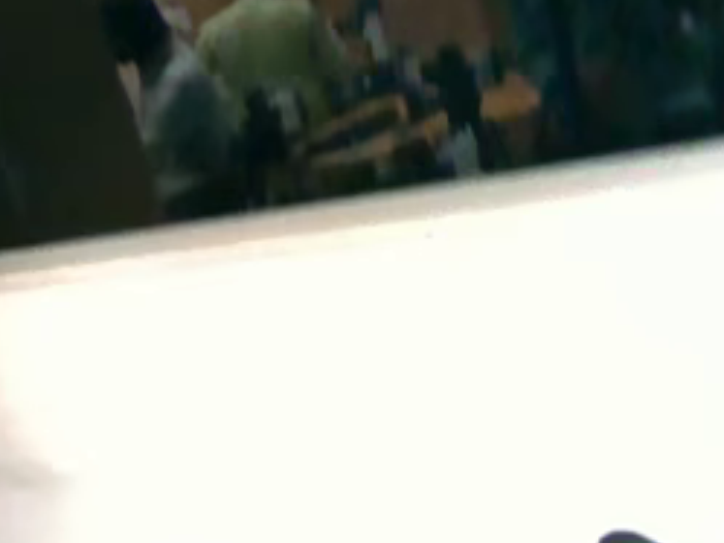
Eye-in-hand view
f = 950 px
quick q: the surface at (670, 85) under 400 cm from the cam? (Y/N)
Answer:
Y
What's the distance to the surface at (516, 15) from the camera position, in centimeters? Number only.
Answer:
182.5
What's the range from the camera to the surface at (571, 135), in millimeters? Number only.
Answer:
1866
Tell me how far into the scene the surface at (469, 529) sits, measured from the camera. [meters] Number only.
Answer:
0.886
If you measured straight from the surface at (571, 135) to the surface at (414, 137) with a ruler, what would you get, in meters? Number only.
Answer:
0.287
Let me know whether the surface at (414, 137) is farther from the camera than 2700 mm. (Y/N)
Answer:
N
